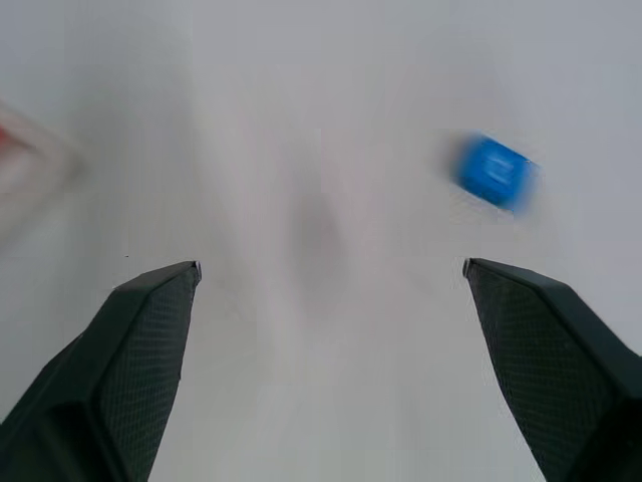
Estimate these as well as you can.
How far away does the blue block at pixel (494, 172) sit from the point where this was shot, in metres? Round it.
~0.19 m
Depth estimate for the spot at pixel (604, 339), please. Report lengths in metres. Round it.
~0.06 m
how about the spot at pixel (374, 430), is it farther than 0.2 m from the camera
No
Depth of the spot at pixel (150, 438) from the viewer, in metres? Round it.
~0.07 m
